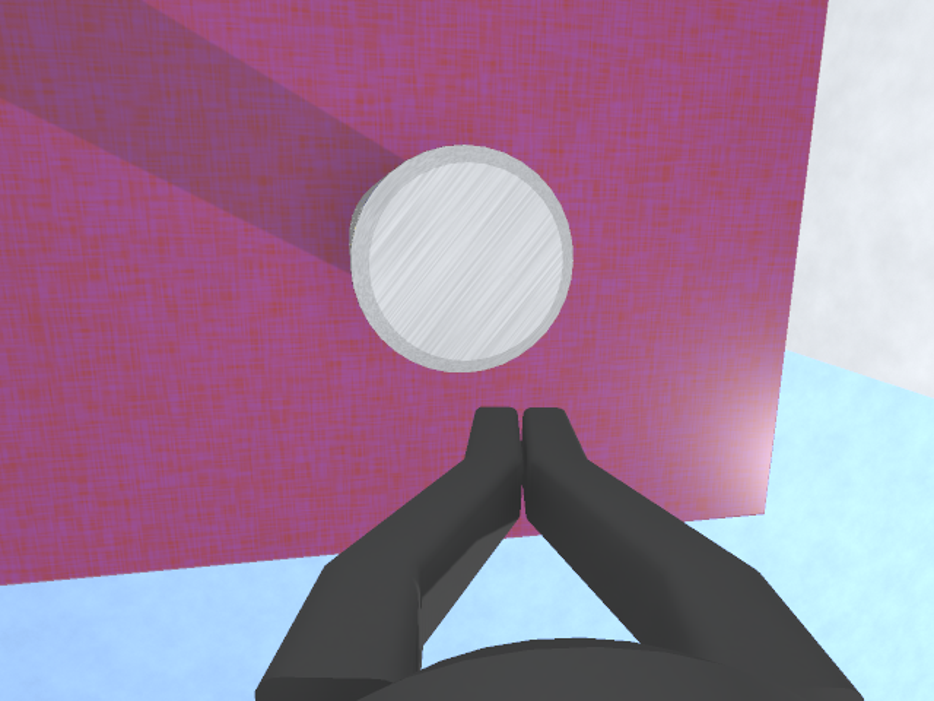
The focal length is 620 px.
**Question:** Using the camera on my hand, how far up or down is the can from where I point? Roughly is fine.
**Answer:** up by 28 mm

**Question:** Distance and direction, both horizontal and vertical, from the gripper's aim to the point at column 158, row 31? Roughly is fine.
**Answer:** left by 130 mm and up by 78 mm

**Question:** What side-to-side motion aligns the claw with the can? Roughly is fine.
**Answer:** left by 12 mm

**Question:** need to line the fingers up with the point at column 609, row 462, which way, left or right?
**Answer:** right

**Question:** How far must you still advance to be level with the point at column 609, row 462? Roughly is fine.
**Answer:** 154 mm

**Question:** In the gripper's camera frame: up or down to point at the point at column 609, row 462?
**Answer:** down

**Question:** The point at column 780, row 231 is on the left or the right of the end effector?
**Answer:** right

